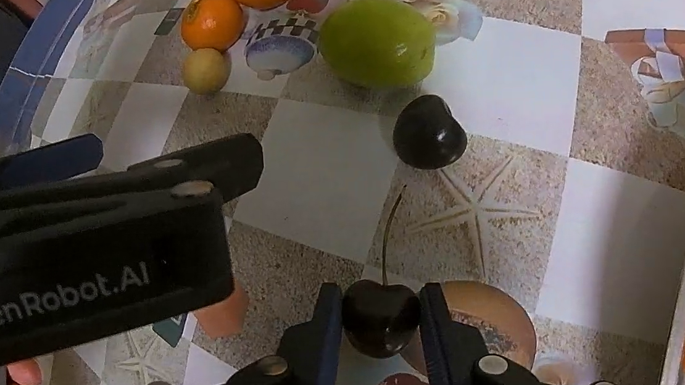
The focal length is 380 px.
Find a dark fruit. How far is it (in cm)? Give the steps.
Position in the image: (427, 137)
Edge pixels: (406, 105), (446, 165)
Size in the image = √((446 - 406)² + (165 - 105)²) = 72 px
Actual size ≈ 2.6 cm
Distance from the camera = focal length × actual size / size in the image = 380 × 2.6 / 72 = 13.7 cm
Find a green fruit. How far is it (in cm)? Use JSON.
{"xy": [376, 42], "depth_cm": 13.3}
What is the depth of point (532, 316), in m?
0.124
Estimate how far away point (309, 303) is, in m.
0.145
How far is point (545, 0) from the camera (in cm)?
15.2
